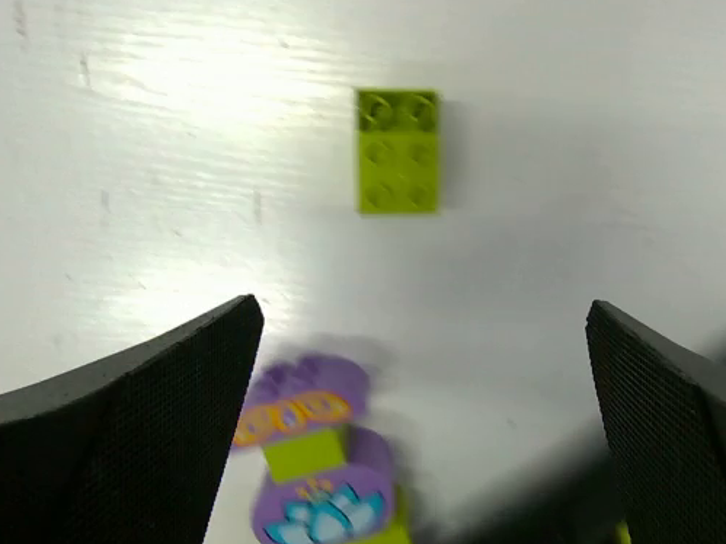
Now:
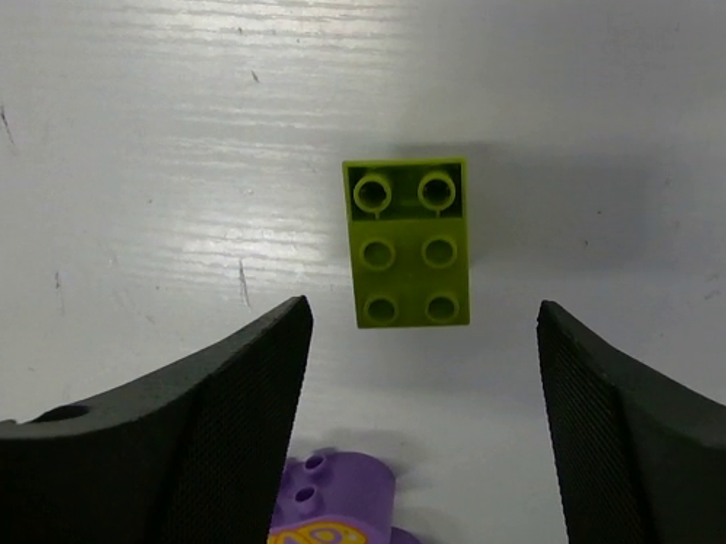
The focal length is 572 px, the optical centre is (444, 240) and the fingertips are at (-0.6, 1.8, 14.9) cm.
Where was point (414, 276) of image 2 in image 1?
[402, 171]
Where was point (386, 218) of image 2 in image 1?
[386, 129]
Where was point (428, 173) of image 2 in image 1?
[415, 98]
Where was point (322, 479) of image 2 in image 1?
[311, 371]
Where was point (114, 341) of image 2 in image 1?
[144, 253]
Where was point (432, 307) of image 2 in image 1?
[413, 194]
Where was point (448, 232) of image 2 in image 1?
[427, 141]
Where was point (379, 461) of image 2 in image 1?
[356, 365]
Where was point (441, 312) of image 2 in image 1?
[419, 198]
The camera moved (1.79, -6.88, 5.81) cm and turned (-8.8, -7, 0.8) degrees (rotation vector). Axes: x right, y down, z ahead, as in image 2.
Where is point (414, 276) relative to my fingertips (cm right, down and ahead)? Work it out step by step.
In image 1: (402, 171)
Lens distortion: small
Without the rotation = (402, 171) rotated by (8.8, 7, -0.8) degrees = (470, 80)
Parallax in y = 80 - 276 = -196 px
Pixels from centre = 80 - 240 = -160 px
Depth = (focal length · move down - pixels from centre · move ahead) / parallax = (572 · (-6.88) - (-160) · 5.81) / (-196) = (-3935.36 - (-929.6)) / (-196) = -3005.76 / (-196) = 15.3 cm
Right of the camera = (x - centre x) · depth / focal length = (414 - 444) · 15.3 / 572 = -0.8 cm
Down from the camera = (y - centre y) · depth / focal length = (276 - 240) · 15.3 / 572 = 1.0 cm
From the fingertips = (right, down, depth) - fingertips = (-0.8, 1.0, 15.3) - (-0.6, 1.8, 14.9) = (-0.2, -0.8, 0.4) cm
If I closed now, would that point be between the fingertips? maybe
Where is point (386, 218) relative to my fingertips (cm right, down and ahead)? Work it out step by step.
In image 1: (386, 129)
Lens distortion: small
Without the rotation = (386, 129) rotated by (8.8, 7, -0.8) degrees = (453, 35)
Parallax in y = 35 - 218 = -183 px
Pixels from centre = 35 - 240 = -205 px
Depth = (focal length · move down - pixels from centre · move ahead) / parallax = (572 · (-6.88) - (-205) · 5.81) / (-183) = (-3935.36 - (-1191.05)) / (-183) = -2744.31 / (-183) = 15.0 cm
Right of the camera = (x - centre x) · depth / focal length = (386 - 444) · 15.0 / 572 = -1.5 cm
Down from the camera = (y - centre y) · depth / focal length = (218 - 240) · 15.0 / 572 = -0.6 cm
From the fingertips = (right, down, depth) - fingertips = (-1.5, -0.6, 15.0) - (-0.6, 1.8, 14.9) = (-0.9, -2.4, 0.1) cm
If I closed now, would that point be between the fingertips? no
